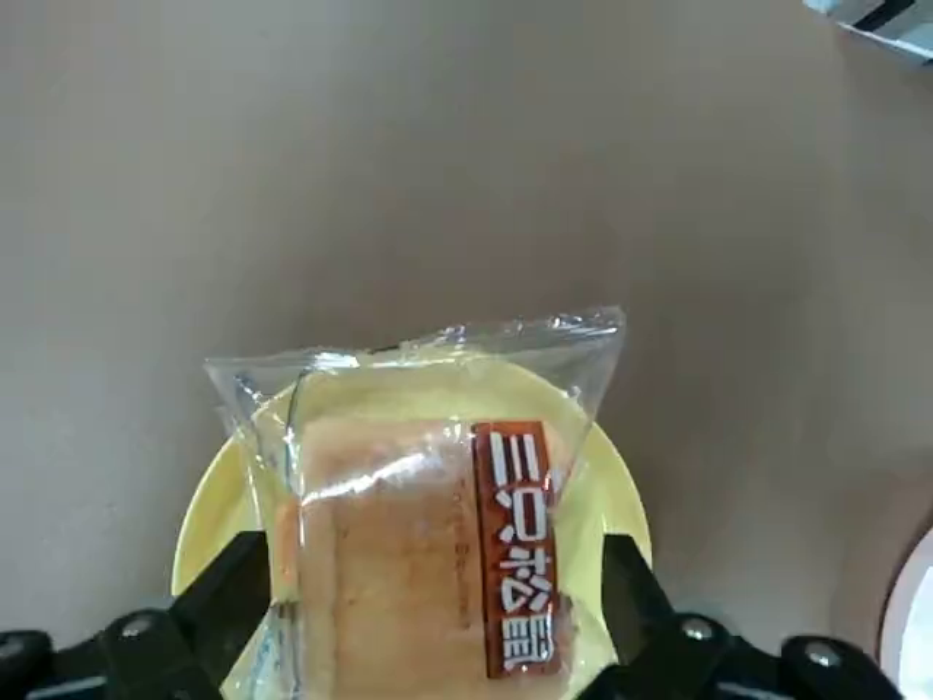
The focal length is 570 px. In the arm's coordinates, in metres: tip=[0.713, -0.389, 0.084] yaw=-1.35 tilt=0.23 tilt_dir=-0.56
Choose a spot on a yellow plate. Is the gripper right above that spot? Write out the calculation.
Yellow plate: pixel (601, 502)
Going straight down, the gripper lands at: (439, 541)
Gap right in the picture ≈ 0.075 m
Gap up in the picture ≈ -0.007 m, ignoring height (the point only appears above the landing spot because of the viewpoint)
Picture right, in the arm's axes = (cos(yaw), sin(yaw)) = (cos(-1.35), sin(-1.35)) = (0.219, -0.976)
Picture up, in the arm's axes = (-sin(yaw), cos(yaw)) = (0.976, 0.219)
Move = gap right · picture right + gap up · picture up = 0.075 · (0.219, -0.976) + (-0.007) · (0.976, 0.219) = (0.010, -0.075) m
New position = tip + move = (0.713, -0.389) + (0.010, -0.075) = (0.723, -0.464) m
Distance to move = √(0.010² + (-0.075)²) = 0.076 m
Lined up (within 0.02 m)? 0.076 ≥ 0.02, so no
